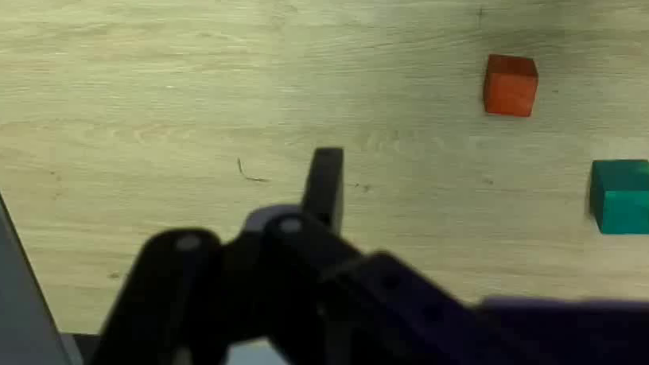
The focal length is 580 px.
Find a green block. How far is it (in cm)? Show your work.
Location: (623, 178)
Edges: (622, 160), (622, 234)
Span in pixels = 234 - 160 = 74 px
Physical span ≈ 6.8 cm
Depth = focal length · physical span / span in pixels = 580 · 6.8 / 74 = 53.3 cm
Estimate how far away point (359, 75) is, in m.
0.53
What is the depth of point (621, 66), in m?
0.51
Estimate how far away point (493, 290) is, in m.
0.65
